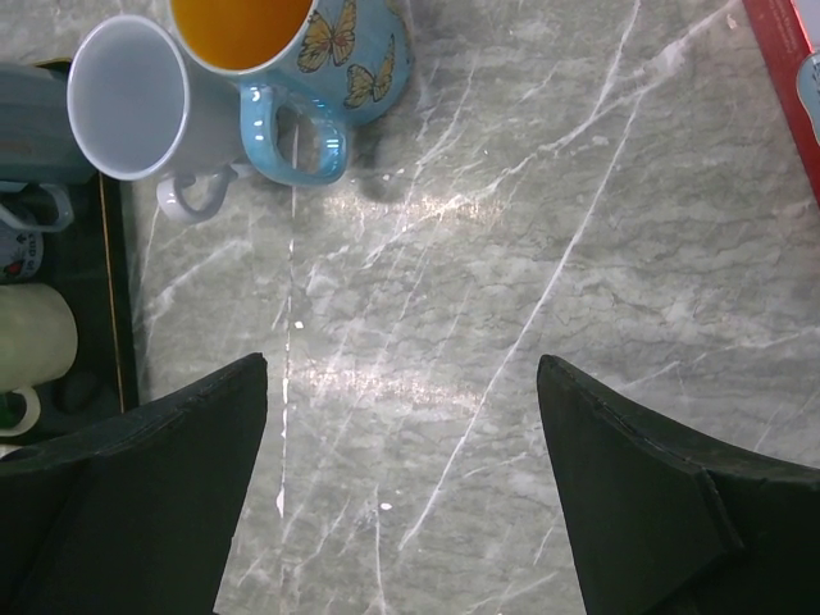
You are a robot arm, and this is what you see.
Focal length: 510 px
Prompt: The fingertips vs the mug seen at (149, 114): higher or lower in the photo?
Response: Lower.

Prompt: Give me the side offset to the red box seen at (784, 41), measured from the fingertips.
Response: 17.5 cm to the right.

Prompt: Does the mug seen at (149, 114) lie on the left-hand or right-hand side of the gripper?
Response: Left.

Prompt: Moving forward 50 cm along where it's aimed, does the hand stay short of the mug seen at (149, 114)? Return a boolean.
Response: False

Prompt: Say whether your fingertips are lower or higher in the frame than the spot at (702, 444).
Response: Higher.

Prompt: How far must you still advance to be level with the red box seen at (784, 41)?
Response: 16.5 cm.

